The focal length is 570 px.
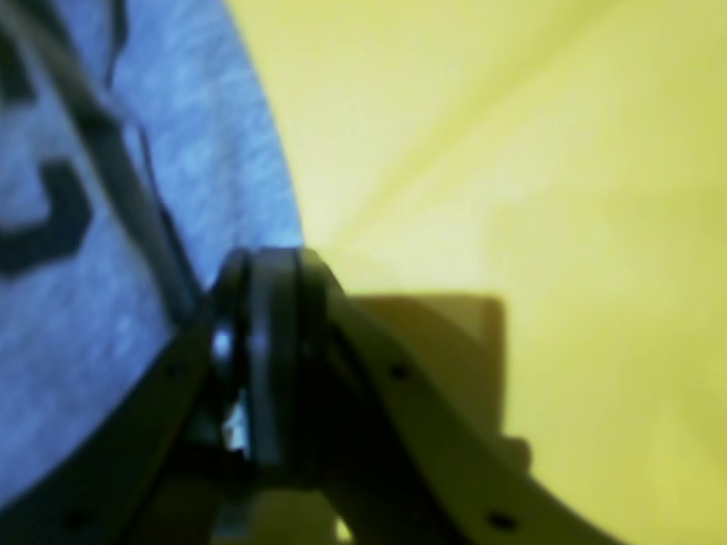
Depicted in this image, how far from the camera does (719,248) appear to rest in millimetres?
122

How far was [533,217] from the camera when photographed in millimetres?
121

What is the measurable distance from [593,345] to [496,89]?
55 mm

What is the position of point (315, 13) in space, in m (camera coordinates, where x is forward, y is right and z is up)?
(0.117, -0.010, 0.051)

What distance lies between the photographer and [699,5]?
11.9 cm

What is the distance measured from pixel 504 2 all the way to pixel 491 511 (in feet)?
0.32

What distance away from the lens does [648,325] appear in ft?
0.40

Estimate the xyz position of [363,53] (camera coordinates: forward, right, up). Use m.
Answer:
(0.118, -0.001, 0.043)

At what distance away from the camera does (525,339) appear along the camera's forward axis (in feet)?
0.40

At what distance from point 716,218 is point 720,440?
0.146 feet

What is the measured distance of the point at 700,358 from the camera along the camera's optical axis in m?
0.12

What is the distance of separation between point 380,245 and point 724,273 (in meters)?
0.07

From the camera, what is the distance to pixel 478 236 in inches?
4.74

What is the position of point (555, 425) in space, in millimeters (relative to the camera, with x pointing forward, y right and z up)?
(123, 39, -32)

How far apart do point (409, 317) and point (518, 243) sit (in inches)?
1.03

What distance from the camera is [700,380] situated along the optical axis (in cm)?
12.3

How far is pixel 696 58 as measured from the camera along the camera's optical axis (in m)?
0.12
